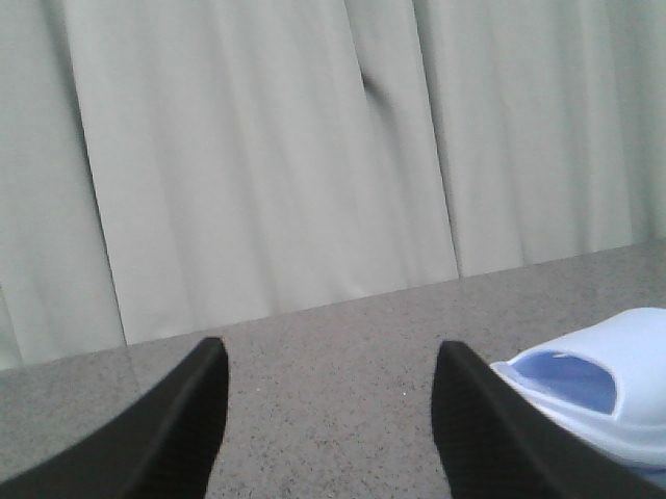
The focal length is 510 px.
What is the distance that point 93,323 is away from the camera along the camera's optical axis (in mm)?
616

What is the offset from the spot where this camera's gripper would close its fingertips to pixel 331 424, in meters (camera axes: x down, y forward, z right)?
(0.117, 0.278, -0.002)

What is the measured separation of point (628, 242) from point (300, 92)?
0.488 metres

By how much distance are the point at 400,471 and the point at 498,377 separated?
0.877 feet

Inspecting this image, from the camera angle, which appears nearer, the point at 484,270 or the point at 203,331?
the point at 203,331

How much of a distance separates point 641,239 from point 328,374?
50.4 centimetres

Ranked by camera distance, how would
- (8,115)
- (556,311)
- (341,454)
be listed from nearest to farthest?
(341,454) < (556,311) < (8,115)

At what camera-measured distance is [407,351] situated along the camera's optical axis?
49.2 centimetres

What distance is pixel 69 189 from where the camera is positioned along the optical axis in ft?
1.924

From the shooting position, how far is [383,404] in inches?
16.07

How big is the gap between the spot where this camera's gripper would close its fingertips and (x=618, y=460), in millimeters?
176

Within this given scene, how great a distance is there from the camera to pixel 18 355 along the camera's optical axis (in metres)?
0.613

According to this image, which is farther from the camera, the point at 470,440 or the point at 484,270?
the point at 484,270

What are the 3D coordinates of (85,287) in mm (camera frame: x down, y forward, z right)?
(69, 607, -292)

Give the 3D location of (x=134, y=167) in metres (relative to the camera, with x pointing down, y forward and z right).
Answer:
(-0.068, 0.579, -0.224)

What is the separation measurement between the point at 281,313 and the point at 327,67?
312 mm

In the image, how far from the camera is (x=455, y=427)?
0.098 metres

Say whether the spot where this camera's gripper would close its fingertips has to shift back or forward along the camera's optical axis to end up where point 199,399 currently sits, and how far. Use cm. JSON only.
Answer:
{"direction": "back", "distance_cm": 2.8}

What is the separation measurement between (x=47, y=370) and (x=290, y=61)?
45.3 centimetres

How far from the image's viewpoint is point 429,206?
0.664m

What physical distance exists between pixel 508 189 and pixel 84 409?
548 millimetres

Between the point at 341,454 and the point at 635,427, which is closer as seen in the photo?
the point at 635,427

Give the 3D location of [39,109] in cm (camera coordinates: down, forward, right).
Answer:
(-13.1, 56.9, -32.4)

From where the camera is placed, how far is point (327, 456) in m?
0.356

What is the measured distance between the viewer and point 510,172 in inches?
26.64

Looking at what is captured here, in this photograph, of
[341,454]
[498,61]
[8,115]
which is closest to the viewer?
[341,454]

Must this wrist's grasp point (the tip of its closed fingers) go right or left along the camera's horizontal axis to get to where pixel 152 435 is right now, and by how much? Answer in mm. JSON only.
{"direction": "left", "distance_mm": 25}
